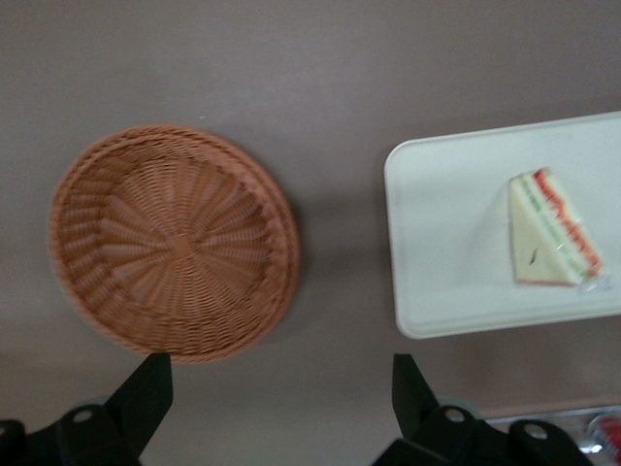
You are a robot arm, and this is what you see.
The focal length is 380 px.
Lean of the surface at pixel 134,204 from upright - 87°
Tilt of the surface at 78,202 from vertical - 29°
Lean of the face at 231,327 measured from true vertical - 34°
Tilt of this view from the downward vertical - 15°
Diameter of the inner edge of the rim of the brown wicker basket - 27.2 centimetres
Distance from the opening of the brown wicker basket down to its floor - 4.5 centimetres
